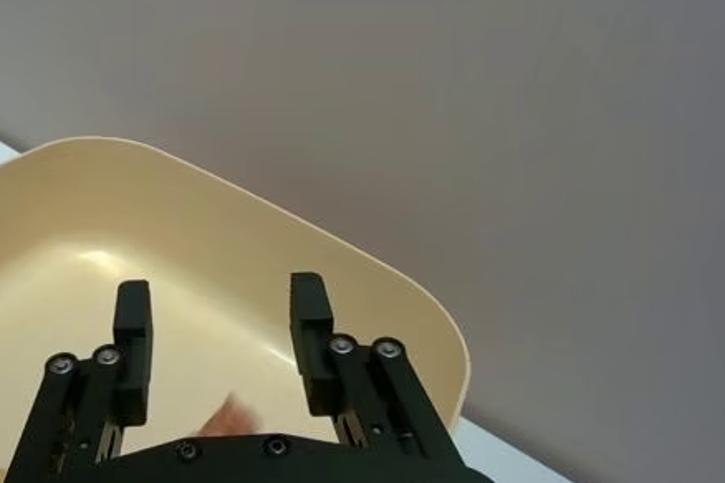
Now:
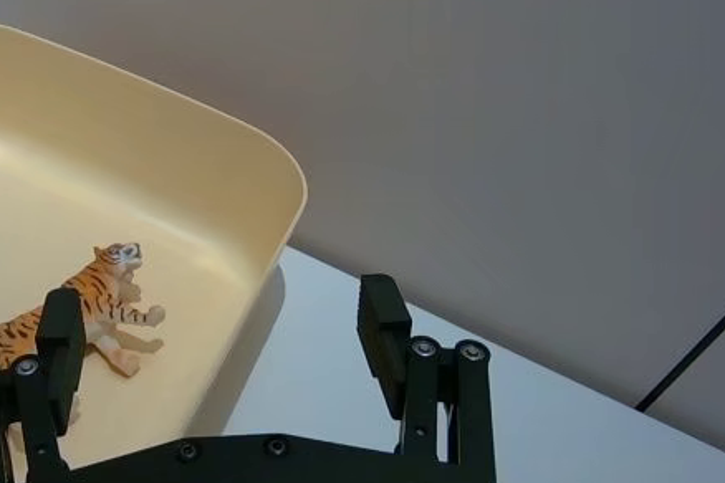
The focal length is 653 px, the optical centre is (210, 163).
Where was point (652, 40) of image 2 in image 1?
out of view
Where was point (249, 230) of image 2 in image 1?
hidden
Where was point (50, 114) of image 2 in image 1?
[182, 236]
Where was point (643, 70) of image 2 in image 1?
out of view
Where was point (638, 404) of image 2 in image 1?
out of view
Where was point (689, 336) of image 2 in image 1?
out of view
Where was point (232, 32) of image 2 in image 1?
[382, 169]
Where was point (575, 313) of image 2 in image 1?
out of view
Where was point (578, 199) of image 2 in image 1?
out of view
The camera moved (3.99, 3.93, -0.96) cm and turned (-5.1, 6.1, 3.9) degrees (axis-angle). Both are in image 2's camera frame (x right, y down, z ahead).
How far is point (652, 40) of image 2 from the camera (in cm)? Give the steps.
In image 1: out of view, so can't triangulate
Estimated depth: about 27.8 cm
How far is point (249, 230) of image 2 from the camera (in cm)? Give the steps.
In image 1: hidden, so can't triangulate
Estimated depth: about 35.8 cm
